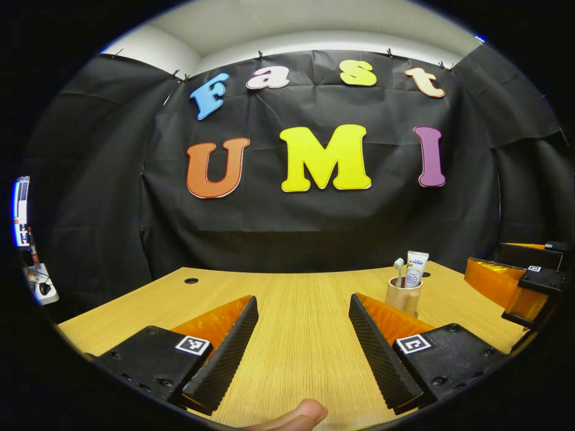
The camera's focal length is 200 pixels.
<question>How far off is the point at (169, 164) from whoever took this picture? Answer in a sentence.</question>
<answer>The camera sees the point at (169, 164) at a depth of 76.0 cm.</answer>
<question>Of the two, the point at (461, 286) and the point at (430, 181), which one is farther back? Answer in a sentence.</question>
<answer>Between the point at (461, 286) and the point at (430, 181), the object deeper in the scene is the point at (430, 181).</answer>
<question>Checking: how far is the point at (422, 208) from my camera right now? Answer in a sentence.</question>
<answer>Along the camera's viewing axis, the point at (422, 208) is 64.1 cm out.</answer>
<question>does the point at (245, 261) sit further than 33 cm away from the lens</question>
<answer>yes</answer>
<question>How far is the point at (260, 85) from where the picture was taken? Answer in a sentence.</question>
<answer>The z-distance from the camera to the point at (260, 85) is 74.4 cm.</answer>
